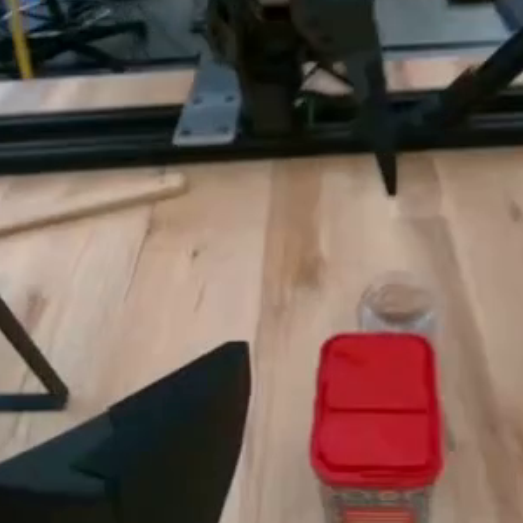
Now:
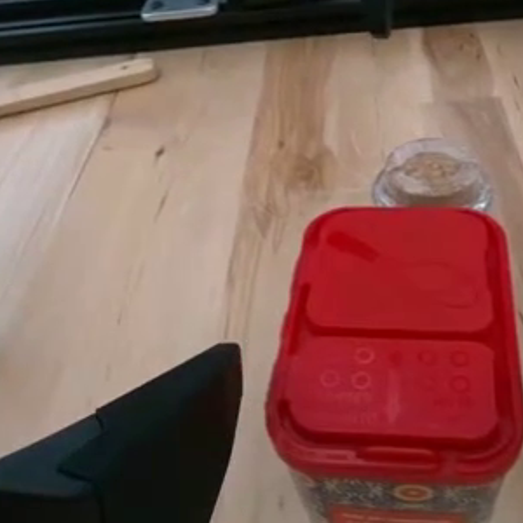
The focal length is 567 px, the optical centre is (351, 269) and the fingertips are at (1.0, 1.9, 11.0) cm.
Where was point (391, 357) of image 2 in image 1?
[373, 423]
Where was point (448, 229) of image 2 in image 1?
[402, 349]
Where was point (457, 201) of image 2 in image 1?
[414, 316]
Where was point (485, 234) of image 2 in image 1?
[424, 352]
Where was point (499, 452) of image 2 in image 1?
[430, 472]
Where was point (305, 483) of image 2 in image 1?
[330, 494]
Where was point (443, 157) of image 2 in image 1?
[405, 287]
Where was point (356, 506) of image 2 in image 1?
[357, 506]
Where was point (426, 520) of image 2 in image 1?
[395, 513]
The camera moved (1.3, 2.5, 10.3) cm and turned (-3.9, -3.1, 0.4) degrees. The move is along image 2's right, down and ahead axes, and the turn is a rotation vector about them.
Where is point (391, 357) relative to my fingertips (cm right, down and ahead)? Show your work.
Same point in image 1: (373, 423)
Lens distortion: small
Corrected for the turn = (373, 423) rotated by (3.9, 3.1, -0.4) degrees = (404, 382)
Parallax in y = 382 - 357 = 25 px
Pixels from centre = 382 - 269 = 113 px
Depth = (focal length · move down - pixels from centre · move ahead) / parallax = (567 · 2.5 - 113 · 10.3) / 25 = (1417.5 - 1163.9) / 25 = 253.6 / 25 = 10.1 cm
Right of the camera = (x - centre x) · depth / focal length = (391 - 351) · 10.1 / 567 = 0.7 cm
Down from the camera = (y - centre y) · depth / focal length = (357 - 269) · 10.1 / 567 = 1.6 cm
From the fingertips = (right, down, depth) - fingertips = (0.7, 1.6, 10.1) - (1.0, 1.9, 11.0) = (-0.3, -0.3, -0.9) cm
Is that point where the fingertips would close? yes
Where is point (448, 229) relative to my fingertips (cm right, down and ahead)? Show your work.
Same point in image 1: (402, 349)
Lens distortion: small
Corrected for the turn = (402, 349) rotated by (3.9, 3.1, -0.4) degrees = (433, 310)
Parallax in y = 310 - 229 = 81 px
Pixels from centre = 310 - 269 = 41 px
Depth = (focal length · move down - pixels from centre · move ahead) / parallax = (567 · 2.5 - 41 · 10.3) / 81 = (1417.5 - 422.3) / 81 = 995.2 / 81 = 12.3 cm
Right of the camera = (x - centre x) · depth / focal length = (448 - 351) · 12.3 / 567 = 2.1 cm
Down from the camera = (y - centre y) · depth / focal length = (229 - 269) · 12.3 / 567 = -0.9 cm
From the fingertips = (right, down, depth) - fingertips = (2.1, -0.9, 12.3) - (1.0, 1.9, 11.0) = (1.1, -2.8, 1.3) cm
Is that point where the fingertips would close? no
